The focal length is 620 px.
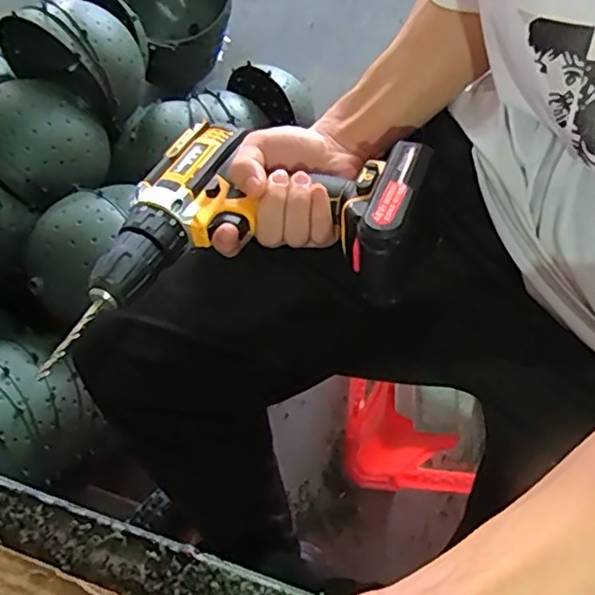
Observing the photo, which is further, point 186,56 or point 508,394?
point 186,56

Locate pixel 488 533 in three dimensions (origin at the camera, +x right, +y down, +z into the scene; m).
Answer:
(0.087, 0.107, 0.280)

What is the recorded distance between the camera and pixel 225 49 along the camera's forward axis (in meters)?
1.299

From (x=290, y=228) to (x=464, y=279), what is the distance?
5.57 inches

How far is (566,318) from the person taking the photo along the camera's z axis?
44.5 cm

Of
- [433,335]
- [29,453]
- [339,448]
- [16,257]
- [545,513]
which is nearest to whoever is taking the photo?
[545,513]

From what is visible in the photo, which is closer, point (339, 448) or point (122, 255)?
point (122, 255)

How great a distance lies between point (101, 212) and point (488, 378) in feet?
1.970

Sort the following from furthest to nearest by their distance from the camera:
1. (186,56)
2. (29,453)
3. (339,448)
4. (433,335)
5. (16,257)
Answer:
(186,56) > (339,448) > (16,257) > (29,453) > (433,335)

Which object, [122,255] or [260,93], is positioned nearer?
[122,255]

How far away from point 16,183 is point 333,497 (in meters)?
0.712

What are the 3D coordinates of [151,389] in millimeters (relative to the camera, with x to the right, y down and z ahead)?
(-125, 78, 544)

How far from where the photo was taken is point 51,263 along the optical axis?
82.8cm

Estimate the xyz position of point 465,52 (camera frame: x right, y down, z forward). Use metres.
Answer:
(0.132, -0.192, 0.470)

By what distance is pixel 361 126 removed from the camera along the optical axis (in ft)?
1.610

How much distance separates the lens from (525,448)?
45.1cm

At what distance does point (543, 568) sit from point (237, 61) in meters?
1.265

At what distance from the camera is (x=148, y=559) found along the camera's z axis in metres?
0.354

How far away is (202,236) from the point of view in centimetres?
45.0

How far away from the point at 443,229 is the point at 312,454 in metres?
0.692

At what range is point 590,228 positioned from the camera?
405 mm

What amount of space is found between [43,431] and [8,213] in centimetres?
33.7

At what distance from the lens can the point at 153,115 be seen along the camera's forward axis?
109.5 cm
